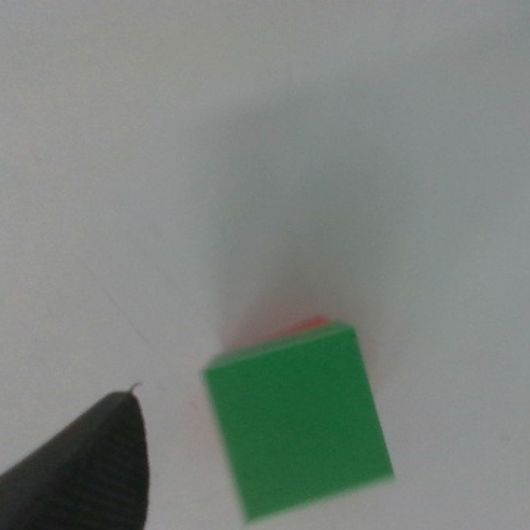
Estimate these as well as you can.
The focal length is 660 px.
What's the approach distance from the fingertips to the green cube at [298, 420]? Approx. 7.2 centimetres
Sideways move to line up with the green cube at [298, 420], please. Left by 1.4 centimetres
